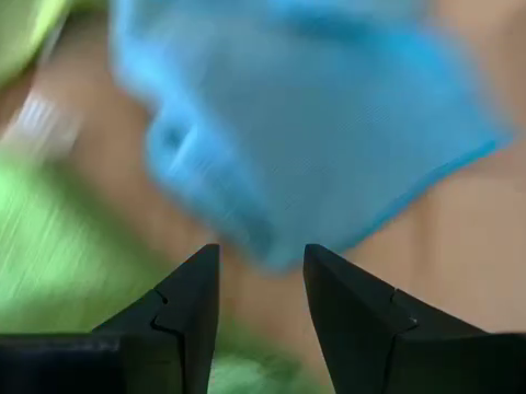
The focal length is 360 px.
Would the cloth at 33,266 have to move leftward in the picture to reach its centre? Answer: No.
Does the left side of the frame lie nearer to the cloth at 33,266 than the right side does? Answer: Yes.
